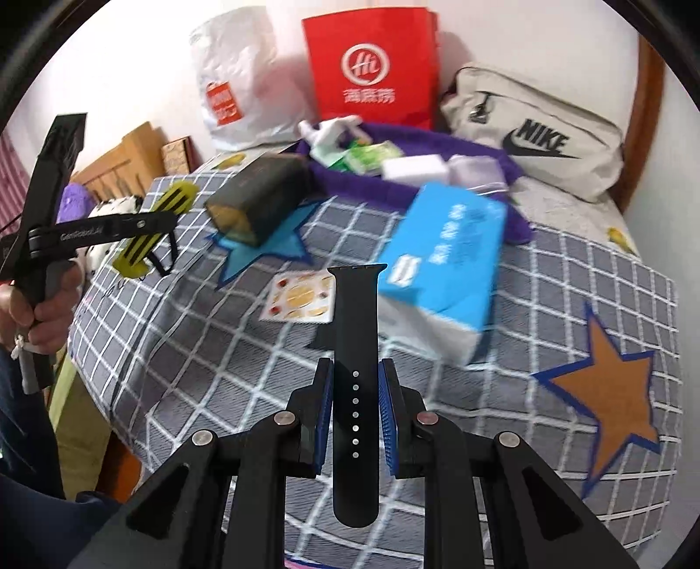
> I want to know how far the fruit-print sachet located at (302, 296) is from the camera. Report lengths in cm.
24.4
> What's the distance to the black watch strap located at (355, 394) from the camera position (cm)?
11.3
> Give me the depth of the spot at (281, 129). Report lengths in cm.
45.3
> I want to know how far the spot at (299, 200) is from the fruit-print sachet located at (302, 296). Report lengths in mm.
157
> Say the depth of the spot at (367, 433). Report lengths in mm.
106
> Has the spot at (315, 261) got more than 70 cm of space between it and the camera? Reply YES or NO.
NO
